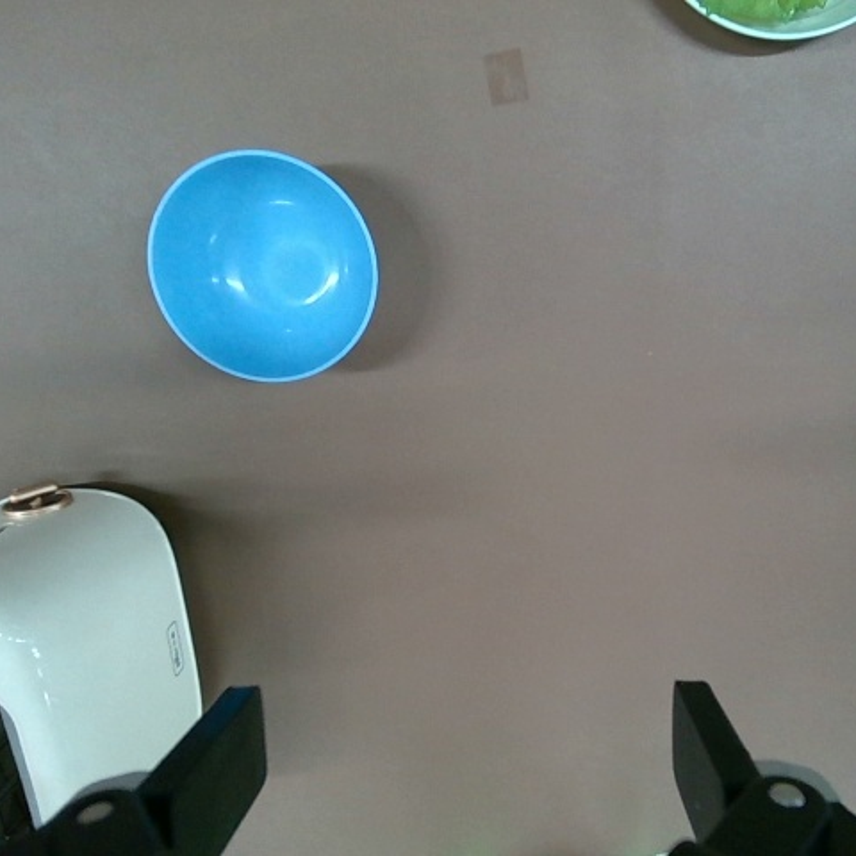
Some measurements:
1. Shifting the gripper to the camera's right: is that moving closer to the toaster?
No.
2. Which side edge, right or left, would the toaster leave the frame through if it took the longest horizontal path out?
Right.
